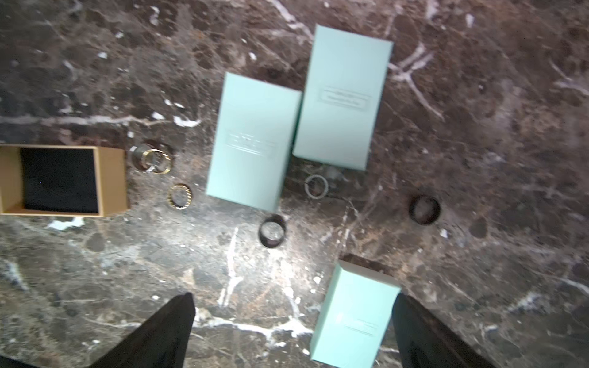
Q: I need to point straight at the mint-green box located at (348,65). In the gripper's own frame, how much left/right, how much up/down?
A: 36 millimetres right, 95 millimetres up.
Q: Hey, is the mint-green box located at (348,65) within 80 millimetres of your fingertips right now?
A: No.
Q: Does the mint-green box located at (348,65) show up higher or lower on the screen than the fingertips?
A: Higher.
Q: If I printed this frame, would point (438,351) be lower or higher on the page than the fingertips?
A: Lower.
